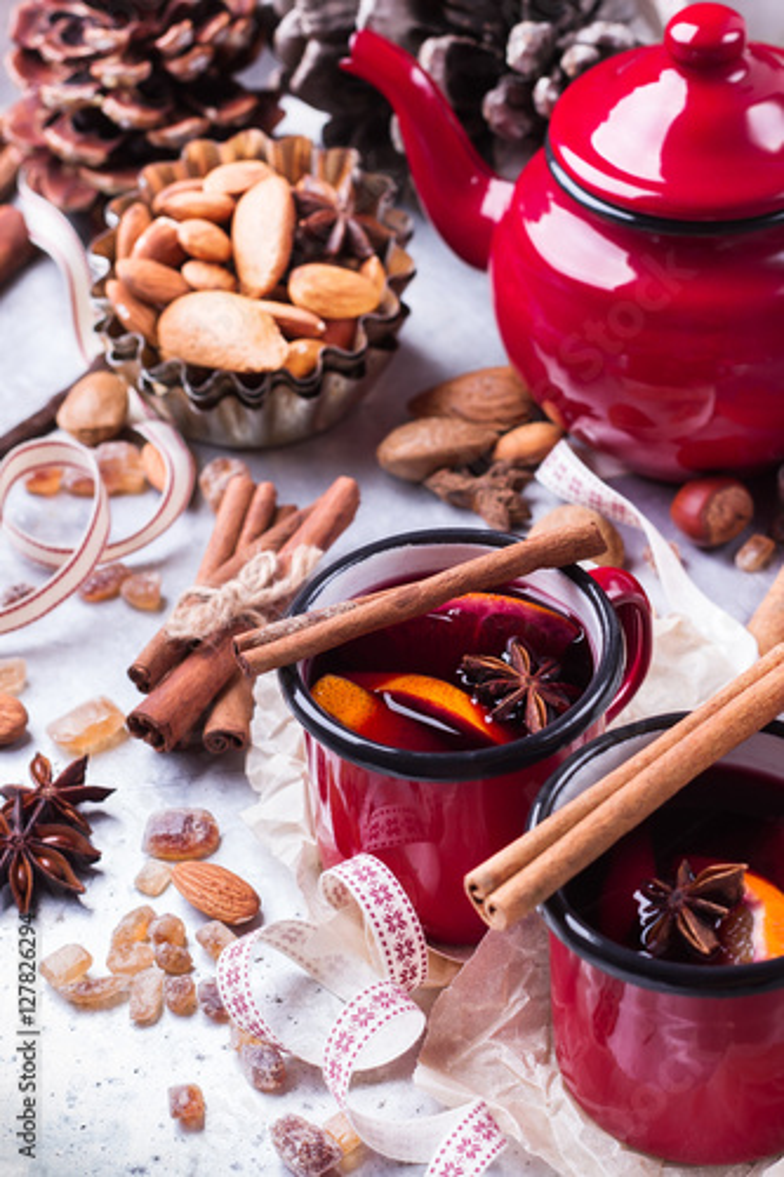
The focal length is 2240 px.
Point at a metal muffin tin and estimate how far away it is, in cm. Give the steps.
Pixel: (278, 389)
Opposite edges: (213, 443), (319, 147)
Span in pixels = √((319 - 213)² + (443 - 147)²) = 314 px
Actual span ≈ 9.4 cm
Depth = focal length × actual span / span in pixels = 2240 × 9.4 / 314 = 67.1 cm
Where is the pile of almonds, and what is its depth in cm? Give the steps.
Pixel: (238, 271)
Opposite edges: (116, 255), (384, 290)
Span in pixels = √((384 - 116)² + (290 - 255)²) = 270 px
Actual span ≈ 8.2 cm
Depth = focal length × actual span / span in pixels = 2240 × 8.2 / 270 = 68.0 cm
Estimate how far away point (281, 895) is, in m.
0.558
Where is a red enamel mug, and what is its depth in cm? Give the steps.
Pixel: (455, 785)
Opposite edges: (333, 865), (563, 568)
Span in pixels = √((563 - 333)² + (865 - 568)²) = 376 px
Actual span ≈ 8.5 cm
Depth = focal length × actual span / span in pixels = 2240 × 8.5 / 376 = 50.6 cm
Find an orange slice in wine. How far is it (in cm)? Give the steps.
Pixel: (436, 702)
Opposite edges: (354, 674), (514, 737)
Span in pixels = √((514 - 354)² + (737 - 674)²) = 172 px
Actual span ≈ 3.9 cm
Depth = focal length × actual span / span in pixels = 2240 × 3.9 / 172 = 50.8 cm
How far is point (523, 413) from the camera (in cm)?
68.0
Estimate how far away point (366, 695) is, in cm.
51.4
